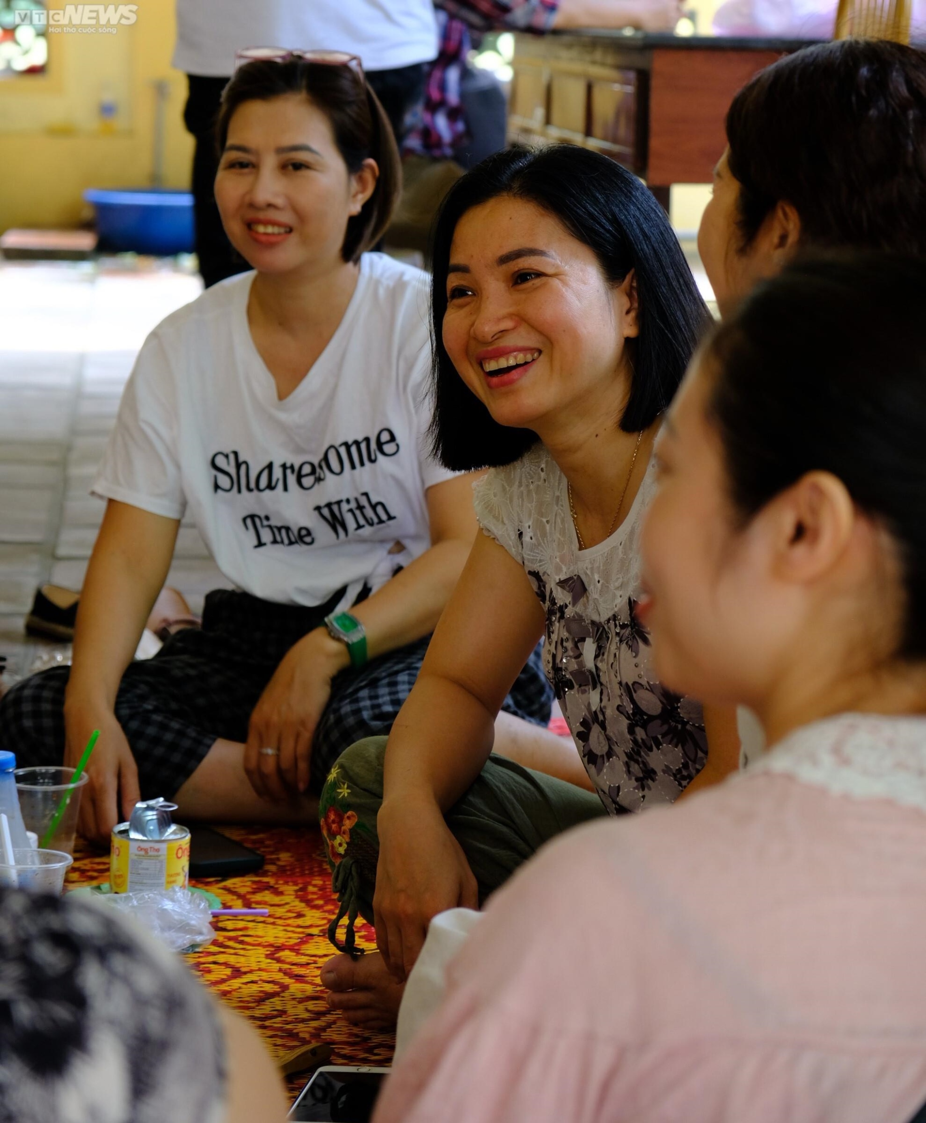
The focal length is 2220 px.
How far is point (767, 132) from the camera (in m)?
1.797
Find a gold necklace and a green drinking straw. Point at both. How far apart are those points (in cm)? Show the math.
Gold necklace: pixel (619, 506), depth ≈ 204.4 cm
Green drinking straw: pixel (70, 790), depth ≈ 228.0 cm
Gap across the image ≈ 61.6 cm
Depth gap = 228.0 - 204.4 = 23.6 cm
Straight-line distance = √(gap across the image² + depth gap²) = √(61.6² + 23.6²) = 66.0 cm
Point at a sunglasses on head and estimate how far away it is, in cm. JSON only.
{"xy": [300, 56], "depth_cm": 267.1}
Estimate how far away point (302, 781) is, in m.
2.549
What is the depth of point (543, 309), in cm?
202.1
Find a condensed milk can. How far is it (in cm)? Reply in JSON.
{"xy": [149, 850], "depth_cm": 223.9}
